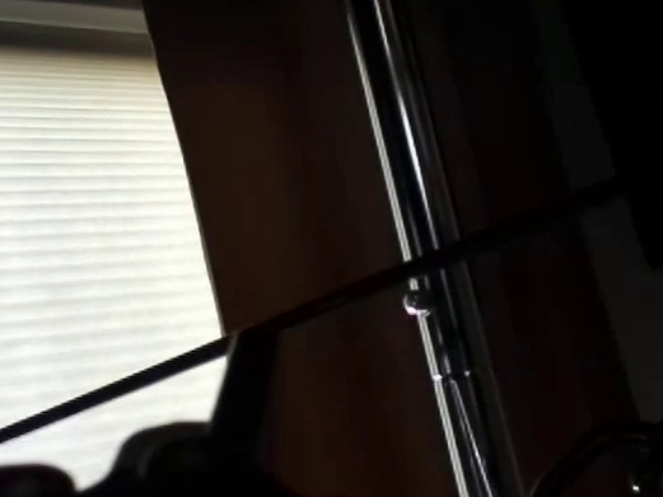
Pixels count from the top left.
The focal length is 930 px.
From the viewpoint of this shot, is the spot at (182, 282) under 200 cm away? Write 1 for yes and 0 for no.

1

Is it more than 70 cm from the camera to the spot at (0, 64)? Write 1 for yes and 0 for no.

1

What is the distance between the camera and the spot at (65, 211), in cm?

Roughly 115.7 cm from the viewpoint.

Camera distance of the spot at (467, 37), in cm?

Roughly 149.0 cm.

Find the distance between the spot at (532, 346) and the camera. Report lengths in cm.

The depth is 128.9 cm.

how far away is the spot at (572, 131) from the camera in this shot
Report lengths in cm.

Roughly 147.1 cm from the viewpoint.

